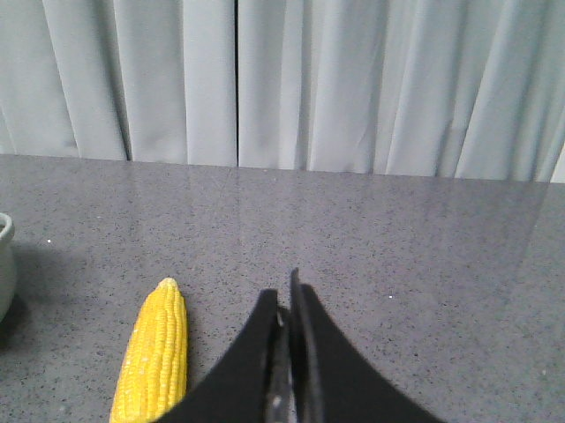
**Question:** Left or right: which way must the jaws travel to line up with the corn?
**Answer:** left

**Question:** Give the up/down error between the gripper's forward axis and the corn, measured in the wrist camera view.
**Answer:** down: 16.6 centimetres

